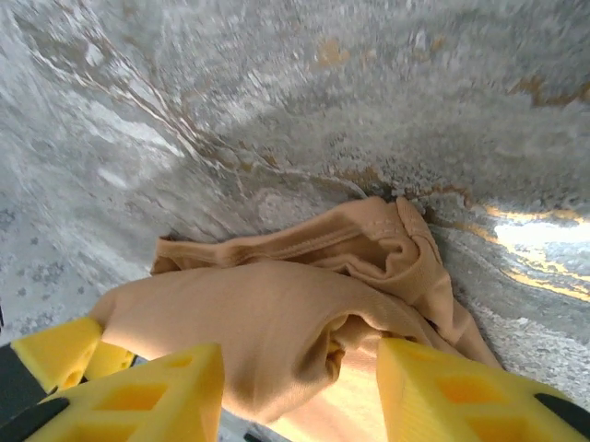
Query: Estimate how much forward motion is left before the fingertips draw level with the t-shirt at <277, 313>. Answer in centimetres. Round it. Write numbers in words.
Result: Two centimetres
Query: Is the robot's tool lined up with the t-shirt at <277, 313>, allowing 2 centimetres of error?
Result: Yes
